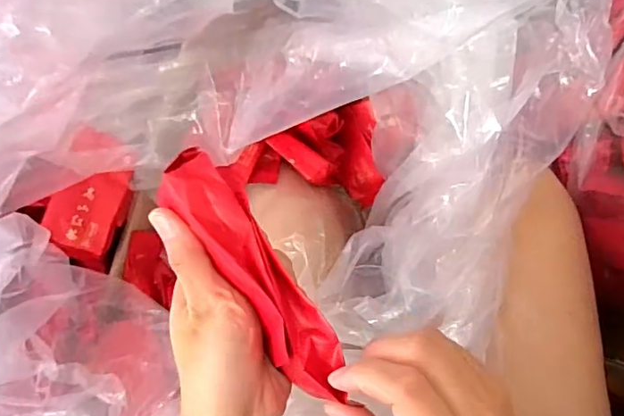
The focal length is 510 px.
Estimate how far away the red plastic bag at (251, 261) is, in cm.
24.5
